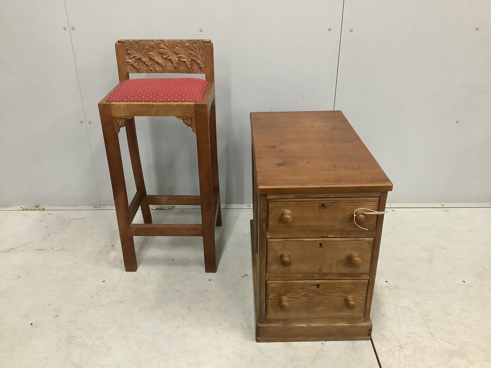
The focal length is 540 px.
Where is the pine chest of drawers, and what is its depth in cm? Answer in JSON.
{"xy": [313, 226], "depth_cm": 180.8}
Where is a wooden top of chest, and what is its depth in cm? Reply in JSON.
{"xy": [312, 155], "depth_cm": 190.6}
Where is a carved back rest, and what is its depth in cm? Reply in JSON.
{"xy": [165, 57], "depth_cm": 228.1}
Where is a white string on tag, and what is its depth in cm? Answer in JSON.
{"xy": [366, 213], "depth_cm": 176.8}
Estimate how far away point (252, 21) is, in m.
2.401
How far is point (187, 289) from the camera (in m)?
2.218
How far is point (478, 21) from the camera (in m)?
2.421
